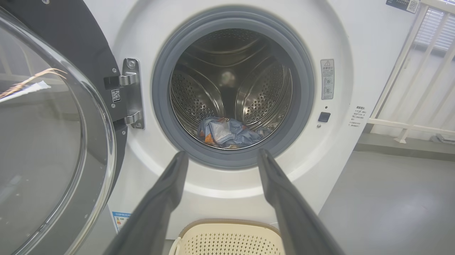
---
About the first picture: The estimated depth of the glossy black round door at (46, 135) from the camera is 17.9 centimetres.
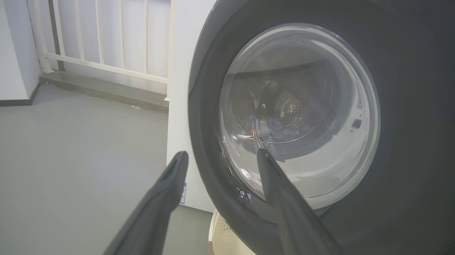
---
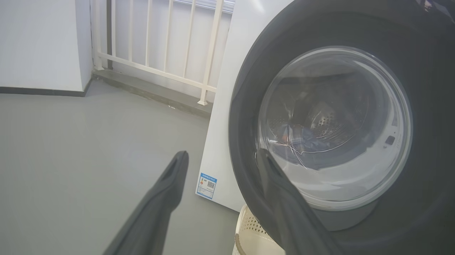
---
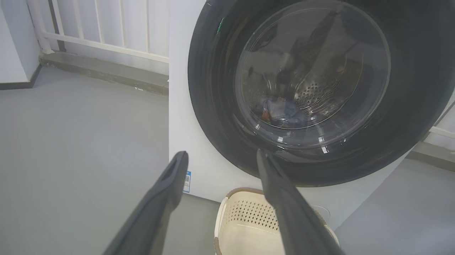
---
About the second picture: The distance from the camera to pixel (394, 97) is 32.0 centimetres.
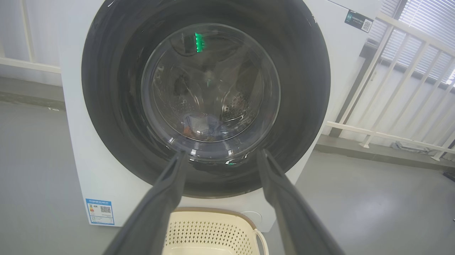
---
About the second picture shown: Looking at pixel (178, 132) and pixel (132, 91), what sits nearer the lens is pixel (178, 132).
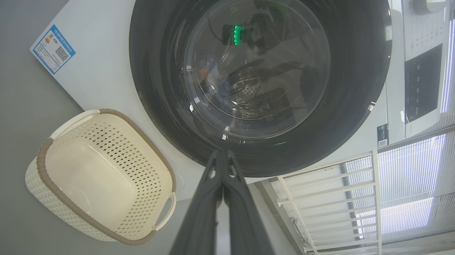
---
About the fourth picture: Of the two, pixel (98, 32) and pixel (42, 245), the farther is pixel (98, 32).
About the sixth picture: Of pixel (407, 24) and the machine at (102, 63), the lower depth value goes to pixel (407, 24).
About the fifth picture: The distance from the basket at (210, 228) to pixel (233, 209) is 9.2 centimetres.
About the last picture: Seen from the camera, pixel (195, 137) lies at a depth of 41.0 centimetres.
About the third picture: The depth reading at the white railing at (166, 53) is 126.7 centimetres.
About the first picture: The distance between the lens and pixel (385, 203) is 77.0 centimetres.
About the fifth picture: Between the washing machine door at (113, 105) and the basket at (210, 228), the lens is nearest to the washing machine door.
